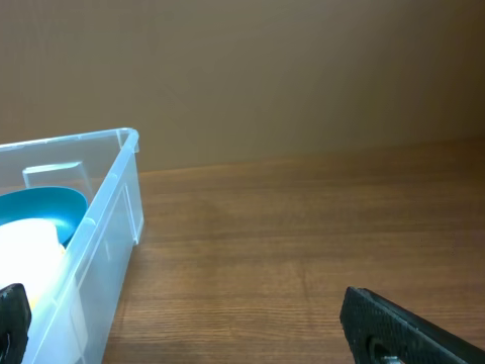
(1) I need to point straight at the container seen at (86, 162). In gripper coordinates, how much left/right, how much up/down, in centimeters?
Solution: 15.8 centimeters left; 10.1 centimeters down
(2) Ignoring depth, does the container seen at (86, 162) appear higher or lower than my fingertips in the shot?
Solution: higher
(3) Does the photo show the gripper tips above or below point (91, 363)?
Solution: above
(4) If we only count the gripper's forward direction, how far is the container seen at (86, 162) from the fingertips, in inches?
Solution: 14.5 inches
